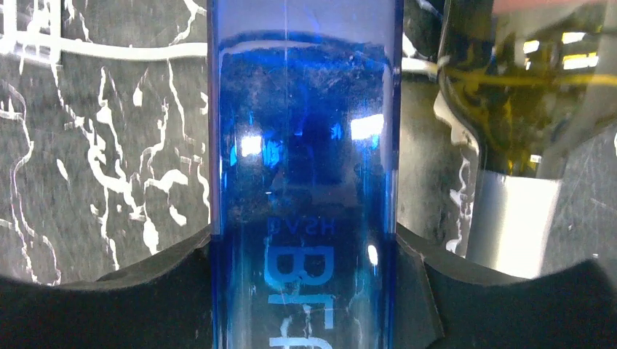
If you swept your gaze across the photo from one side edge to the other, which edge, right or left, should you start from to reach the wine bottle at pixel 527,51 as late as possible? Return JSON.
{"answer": "left"}

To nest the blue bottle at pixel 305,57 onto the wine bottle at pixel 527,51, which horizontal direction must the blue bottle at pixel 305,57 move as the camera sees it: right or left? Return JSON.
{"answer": "right"}

